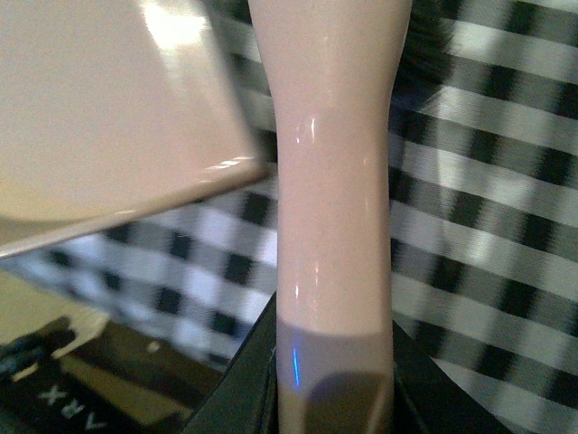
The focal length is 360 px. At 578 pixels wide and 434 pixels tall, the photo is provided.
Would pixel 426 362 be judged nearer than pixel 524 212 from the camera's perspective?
Yes

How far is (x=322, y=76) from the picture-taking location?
77 millimetres

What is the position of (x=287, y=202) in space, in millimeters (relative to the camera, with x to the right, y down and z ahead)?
(0, -4, 77)

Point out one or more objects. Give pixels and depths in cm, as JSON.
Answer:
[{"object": "brush handle", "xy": [334, 227], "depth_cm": 7.1}]

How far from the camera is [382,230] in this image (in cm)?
7.4

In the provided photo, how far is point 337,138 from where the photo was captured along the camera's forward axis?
0.074 m

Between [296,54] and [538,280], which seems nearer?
[296,54]

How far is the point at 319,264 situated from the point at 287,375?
0.022m

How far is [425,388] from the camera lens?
65mm

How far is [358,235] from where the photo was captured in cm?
7.1

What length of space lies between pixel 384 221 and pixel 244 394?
0.043 metres

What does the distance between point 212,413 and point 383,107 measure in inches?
2.74

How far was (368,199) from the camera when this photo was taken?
73mm

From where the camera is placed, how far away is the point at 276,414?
0.227 feet

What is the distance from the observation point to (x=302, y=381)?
67 millimetres

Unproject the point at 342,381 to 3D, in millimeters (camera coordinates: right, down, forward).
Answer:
(10, 29, 66)

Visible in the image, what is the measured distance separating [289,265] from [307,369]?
0.020 m
